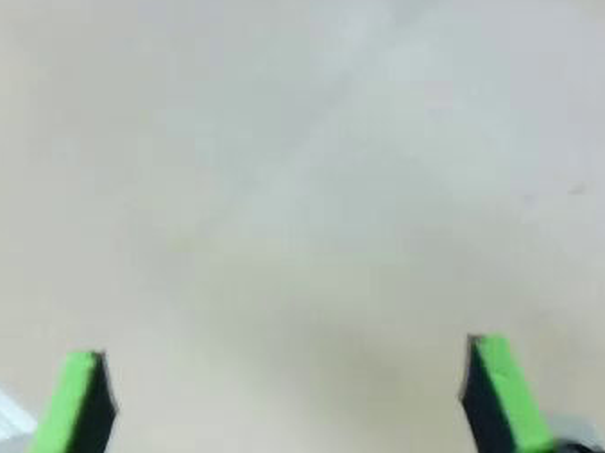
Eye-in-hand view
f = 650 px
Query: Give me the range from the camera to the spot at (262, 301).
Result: 339 mm
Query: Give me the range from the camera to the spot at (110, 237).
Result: 351 mm
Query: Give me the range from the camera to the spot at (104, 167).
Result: 346 mm
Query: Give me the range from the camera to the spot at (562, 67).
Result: 298 mm
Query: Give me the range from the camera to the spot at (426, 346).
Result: 326 mm
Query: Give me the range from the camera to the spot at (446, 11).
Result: 304 mm
